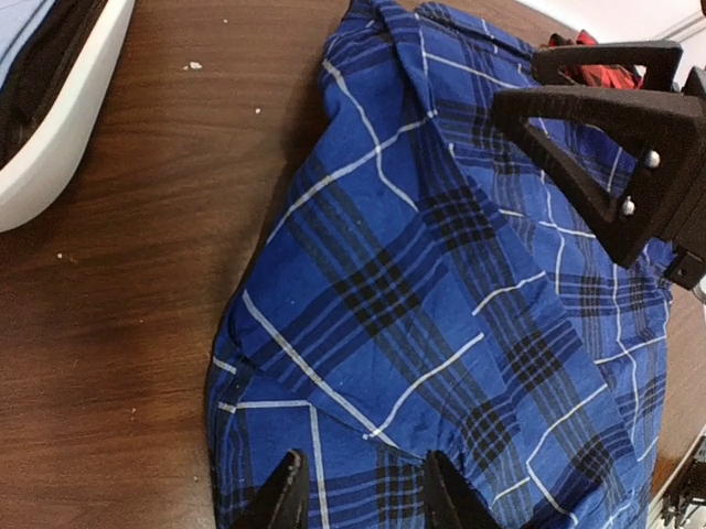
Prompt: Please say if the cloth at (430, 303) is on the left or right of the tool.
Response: Right

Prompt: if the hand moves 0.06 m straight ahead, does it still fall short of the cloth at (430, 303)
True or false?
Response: True

